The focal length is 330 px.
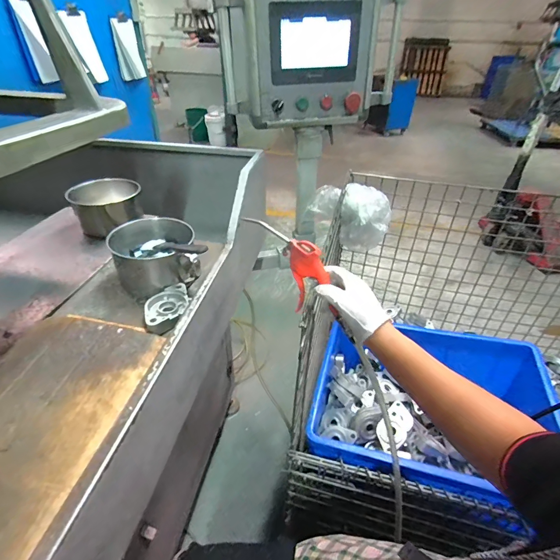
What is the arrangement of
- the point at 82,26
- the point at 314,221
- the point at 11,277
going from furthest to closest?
1. the point at 82,26
2. the point at 314,221
3. the point at 11,277

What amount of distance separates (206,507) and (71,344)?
89.3 cm

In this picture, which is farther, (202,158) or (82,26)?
(82,26)

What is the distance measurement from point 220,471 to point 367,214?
98.3 centimetres

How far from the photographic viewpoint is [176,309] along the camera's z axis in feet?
1.737

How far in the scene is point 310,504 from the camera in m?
0.821

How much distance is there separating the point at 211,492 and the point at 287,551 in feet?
2.279

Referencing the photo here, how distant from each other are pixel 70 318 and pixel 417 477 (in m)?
0.699

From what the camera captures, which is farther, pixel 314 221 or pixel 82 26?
pixel 82 26

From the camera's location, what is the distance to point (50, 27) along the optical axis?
0.435 m

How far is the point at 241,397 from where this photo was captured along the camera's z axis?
1371 millimetres

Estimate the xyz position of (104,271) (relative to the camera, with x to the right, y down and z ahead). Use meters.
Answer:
(-0.329, -0.016, 0.626)

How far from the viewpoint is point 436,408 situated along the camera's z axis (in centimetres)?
43.1

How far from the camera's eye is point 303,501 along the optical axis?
0.829 meters

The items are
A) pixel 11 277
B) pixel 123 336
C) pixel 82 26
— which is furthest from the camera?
pixel 82 26

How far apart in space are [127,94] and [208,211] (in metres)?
1.607

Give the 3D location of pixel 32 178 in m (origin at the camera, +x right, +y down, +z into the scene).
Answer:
(-0.825, -0.338, 1.112)

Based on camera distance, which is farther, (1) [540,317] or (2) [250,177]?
(1) [540,317]

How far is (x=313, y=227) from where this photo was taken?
102.7cm

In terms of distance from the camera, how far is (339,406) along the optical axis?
84.2 cm

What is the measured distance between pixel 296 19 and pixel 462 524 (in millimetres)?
1083

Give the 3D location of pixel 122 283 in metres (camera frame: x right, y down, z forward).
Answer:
(-0.271, 0.006, 0.575)

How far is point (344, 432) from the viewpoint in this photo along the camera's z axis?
797mm
